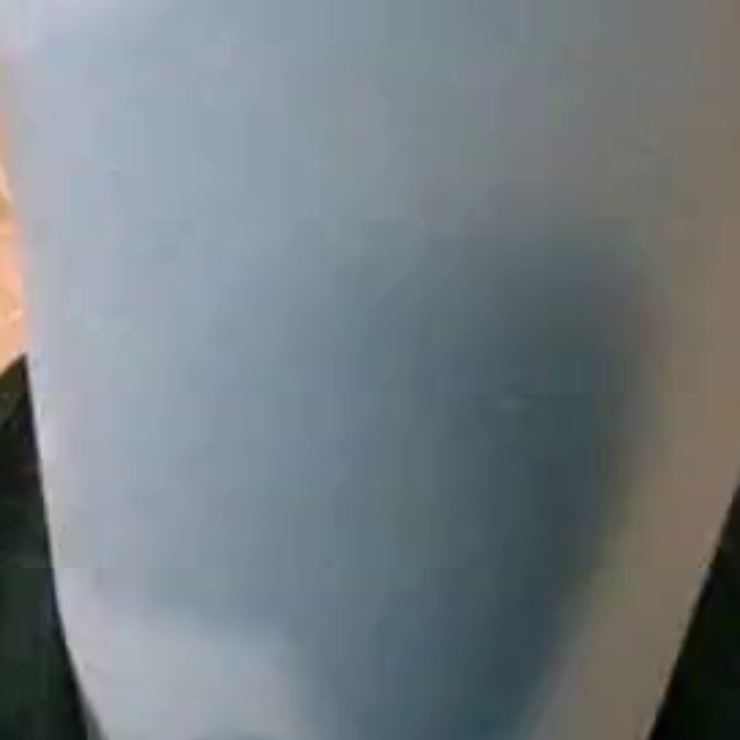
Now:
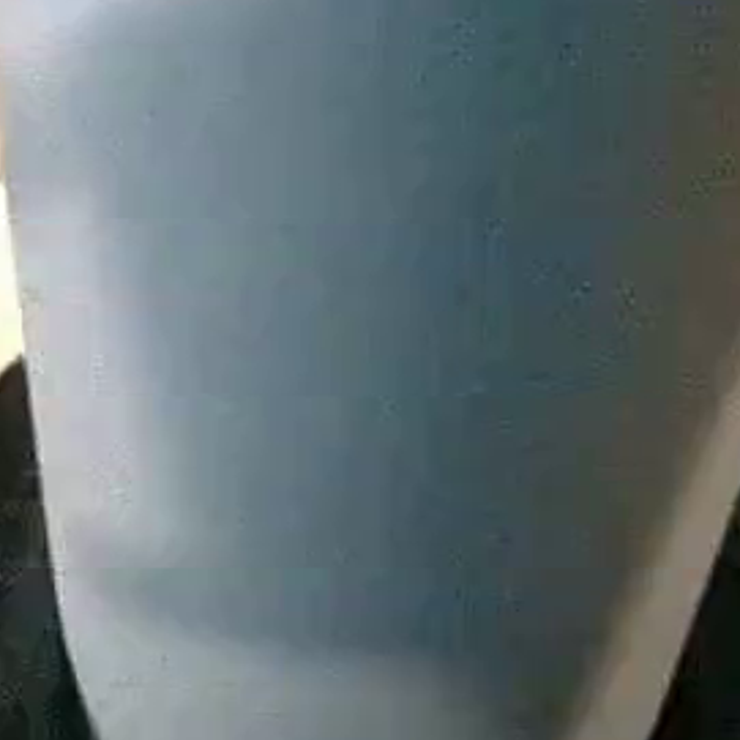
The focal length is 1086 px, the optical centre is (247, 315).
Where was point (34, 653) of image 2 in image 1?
on the gripper
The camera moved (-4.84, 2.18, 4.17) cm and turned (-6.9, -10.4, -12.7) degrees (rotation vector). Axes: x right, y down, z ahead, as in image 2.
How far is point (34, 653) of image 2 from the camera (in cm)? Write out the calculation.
In image 1: it moves with the camera, so can't triangulate
Estimated depth ~ 6.5 cm
